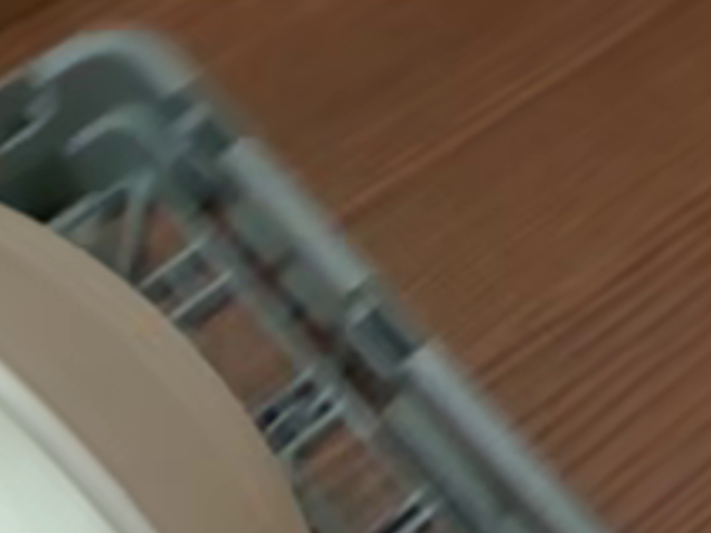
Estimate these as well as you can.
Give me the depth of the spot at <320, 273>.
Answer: 36.1 cm
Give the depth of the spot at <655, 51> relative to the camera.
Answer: 52.1 cm
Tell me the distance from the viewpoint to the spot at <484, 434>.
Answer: 33.4 cm
